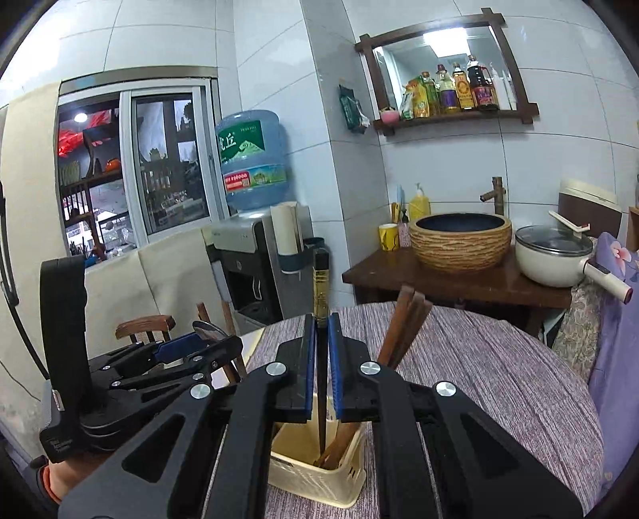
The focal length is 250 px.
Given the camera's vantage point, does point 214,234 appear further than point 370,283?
Yes

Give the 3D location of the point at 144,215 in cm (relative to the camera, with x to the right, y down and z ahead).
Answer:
(-70.8, -17.1, 79.9)

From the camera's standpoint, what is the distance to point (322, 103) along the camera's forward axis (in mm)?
766

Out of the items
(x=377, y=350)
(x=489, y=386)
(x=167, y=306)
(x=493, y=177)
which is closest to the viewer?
(x=489, y=386)

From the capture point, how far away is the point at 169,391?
9.7 cm

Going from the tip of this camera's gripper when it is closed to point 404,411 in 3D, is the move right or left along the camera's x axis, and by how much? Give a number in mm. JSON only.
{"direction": "right", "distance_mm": 23}

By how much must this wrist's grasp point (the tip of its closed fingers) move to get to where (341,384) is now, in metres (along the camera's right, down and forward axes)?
(0.006, 0.006, -0.055)

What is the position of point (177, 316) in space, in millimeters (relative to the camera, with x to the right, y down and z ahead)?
(-600, 246, 886)

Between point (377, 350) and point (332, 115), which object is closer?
point (377, 350)

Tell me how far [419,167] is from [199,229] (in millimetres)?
1015

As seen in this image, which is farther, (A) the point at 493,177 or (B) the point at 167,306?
(B) the point at 167,306

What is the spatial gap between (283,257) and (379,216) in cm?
51.0

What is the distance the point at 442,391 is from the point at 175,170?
1.174m

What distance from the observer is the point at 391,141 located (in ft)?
3.423

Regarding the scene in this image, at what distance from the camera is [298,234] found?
813 mm

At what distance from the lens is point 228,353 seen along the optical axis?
0.547ft

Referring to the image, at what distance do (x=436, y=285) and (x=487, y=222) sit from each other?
0.377m

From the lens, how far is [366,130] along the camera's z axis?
985 millimetres

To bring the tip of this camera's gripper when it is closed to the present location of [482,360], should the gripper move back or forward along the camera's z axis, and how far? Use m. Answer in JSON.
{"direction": "forward", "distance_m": 0.213}

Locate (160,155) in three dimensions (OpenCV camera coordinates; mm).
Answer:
(-696, -447, 841)

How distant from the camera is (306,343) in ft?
0.321

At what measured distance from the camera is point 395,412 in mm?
58

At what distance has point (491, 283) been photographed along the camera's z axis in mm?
581

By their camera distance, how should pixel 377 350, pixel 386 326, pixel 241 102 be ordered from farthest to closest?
pixel 241 102
pixel 386 326
pixel 377 350

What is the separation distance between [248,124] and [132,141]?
51.5 cm

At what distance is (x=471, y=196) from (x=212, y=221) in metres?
1.154

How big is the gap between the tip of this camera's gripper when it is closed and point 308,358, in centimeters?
4.1
